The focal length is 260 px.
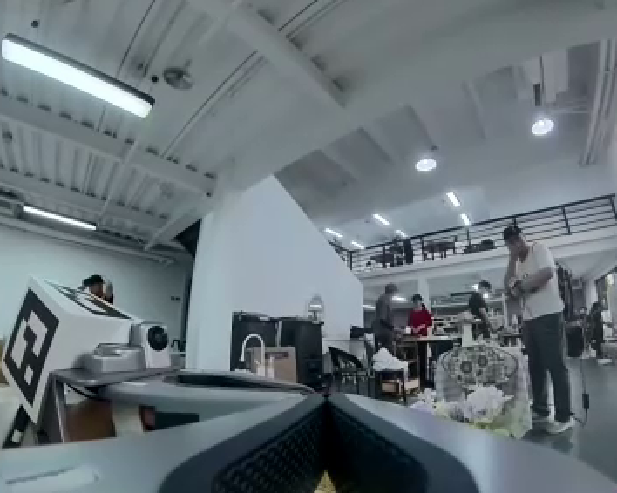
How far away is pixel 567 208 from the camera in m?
4.474

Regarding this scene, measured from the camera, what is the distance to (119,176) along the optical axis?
2.557m

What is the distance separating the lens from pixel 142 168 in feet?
8.186

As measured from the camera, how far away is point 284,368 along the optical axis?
270.8 cm

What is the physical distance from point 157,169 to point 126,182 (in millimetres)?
881

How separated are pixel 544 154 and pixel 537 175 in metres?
0.550

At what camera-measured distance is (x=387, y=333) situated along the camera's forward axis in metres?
3.015

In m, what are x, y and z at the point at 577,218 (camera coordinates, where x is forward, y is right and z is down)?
(4.298, 6.120, -0.778)

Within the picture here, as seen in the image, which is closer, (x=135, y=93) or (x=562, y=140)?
(x=135, y=93)

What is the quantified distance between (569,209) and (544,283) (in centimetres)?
530.5

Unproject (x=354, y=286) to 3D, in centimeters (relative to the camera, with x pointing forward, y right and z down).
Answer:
(571.8, 102.0, 88.8)

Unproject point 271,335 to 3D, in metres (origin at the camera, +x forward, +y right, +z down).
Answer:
(2.973, -0.450, 1.036)

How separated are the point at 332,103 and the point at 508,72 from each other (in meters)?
4.585

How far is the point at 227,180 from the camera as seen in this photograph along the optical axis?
9.193 ft

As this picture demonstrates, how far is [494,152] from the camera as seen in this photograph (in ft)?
18.120

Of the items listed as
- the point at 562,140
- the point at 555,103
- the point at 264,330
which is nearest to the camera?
the point at 264,330

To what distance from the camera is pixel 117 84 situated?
1.400 metres

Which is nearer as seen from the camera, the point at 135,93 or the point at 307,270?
the point at 135,93

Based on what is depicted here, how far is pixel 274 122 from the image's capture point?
2.215 meters

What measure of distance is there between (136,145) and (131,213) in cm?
203.2

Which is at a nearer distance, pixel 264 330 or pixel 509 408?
pixel 509 408

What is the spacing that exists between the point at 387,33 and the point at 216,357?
2.846 metres

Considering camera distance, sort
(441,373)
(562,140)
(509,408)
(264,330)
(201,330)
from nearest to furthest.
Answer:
(509,408)
(441,373)
(201,330)
(264,330)
(562,140)
